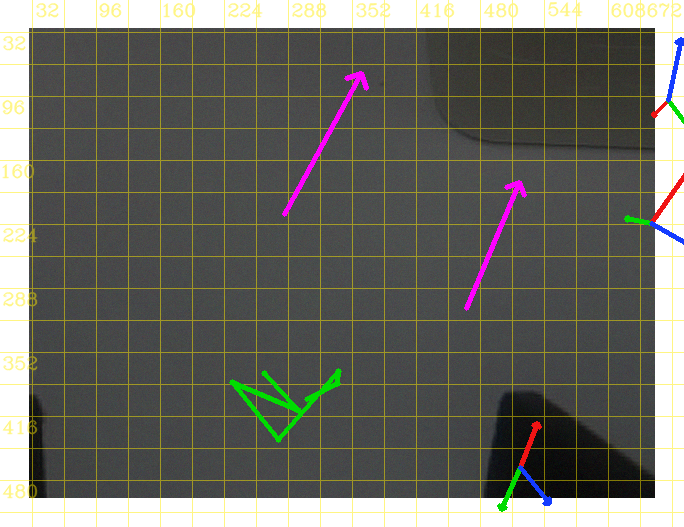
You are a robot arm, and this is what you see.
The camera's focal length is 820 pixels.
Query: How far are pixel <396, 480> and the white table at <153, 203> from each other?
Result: Approximately 16.9 cm.
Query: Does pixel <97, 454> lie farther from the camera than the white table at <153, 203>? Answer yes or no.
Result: No.
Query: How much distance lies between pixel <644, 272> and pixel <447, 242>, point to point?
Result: Approximately 9.1 cm.
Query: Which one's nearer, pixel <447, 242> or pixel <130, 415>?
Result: Pixel <130, 415>.
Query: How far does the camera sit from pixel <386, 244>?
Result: Approximately 39.1 cm.
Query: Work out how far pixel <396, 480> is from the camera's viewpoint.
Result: Approximately 33.3 cm.
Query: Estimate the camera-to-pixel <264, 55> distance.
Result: Approximately 44.5 cm.
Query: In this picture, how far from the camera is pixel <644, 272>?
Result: Approximately 40.0 cm.
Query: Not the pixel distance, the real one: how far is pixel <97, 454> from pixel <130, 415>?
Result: Approximately 2.0 cm.
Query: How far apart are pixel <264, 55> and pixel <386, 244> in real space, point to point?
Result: Approximately 13.4 cm.
